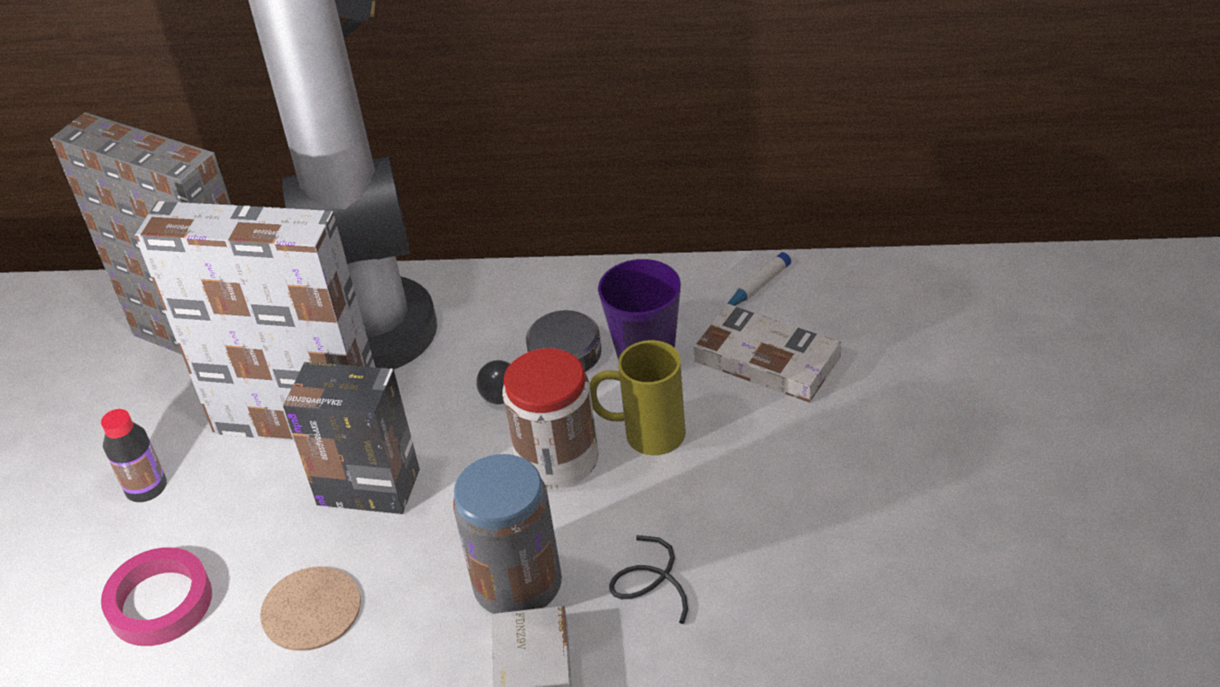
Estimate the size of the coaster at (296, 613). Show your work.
Real size ≈ 9.9 cm
Opposite edges: (263, 626), (358, 590)
Apparent size = √((358 - 263)² + (626 - 590)²) = 102 px
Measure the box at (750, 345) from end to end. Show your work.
Real size ≈ 15.0 cm
Opposite edges: (707, 330), (829, 373)
Apparent size = √((829 - 707)² + (373 - 330)²) = 129 px
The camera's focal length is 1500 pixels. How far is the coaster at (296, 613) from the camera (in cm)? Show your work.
Distance = focal length · real size / apparent size = 1500 · 9.9 / 102 = 145.6 cm
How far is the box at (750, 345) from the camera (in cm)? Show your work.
Distance = focal length · real size / apparent size = 1500 · 15.0 / 129 = 174.4 cm
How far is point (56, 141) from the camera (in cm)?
161.4
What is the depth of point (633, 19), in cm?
191.4
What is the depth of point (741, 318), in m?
1.713
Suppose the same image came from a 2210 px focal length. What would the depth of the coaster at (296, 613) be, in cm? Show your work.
Distance = focal length · real size / apparent size = 2210 · 9.9 / 102 = 214.5 cm
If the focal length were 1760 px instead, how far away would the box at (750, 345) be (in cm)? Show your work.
Distance = focal length · real size / apparent size = 1760 · 15.0 / 129 = 204.7 cm
